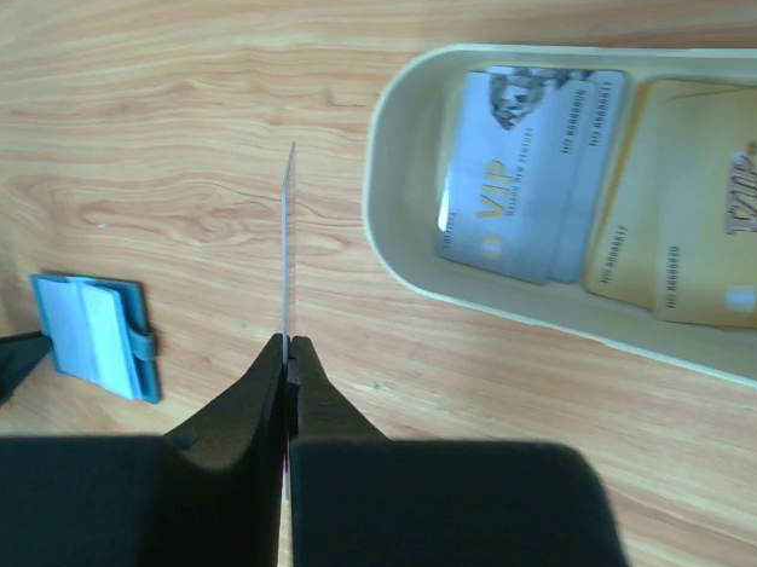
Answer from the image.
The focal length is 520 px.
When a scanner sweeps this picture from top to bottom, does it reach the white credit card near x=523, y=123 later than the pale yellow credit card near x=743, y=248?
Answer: no
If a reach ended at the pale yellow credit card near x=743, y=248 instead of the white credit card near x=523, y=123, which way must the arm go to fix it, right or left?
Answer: left
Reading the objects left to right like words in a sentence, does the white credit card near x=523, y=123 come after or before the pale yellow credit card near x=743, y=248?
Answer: before
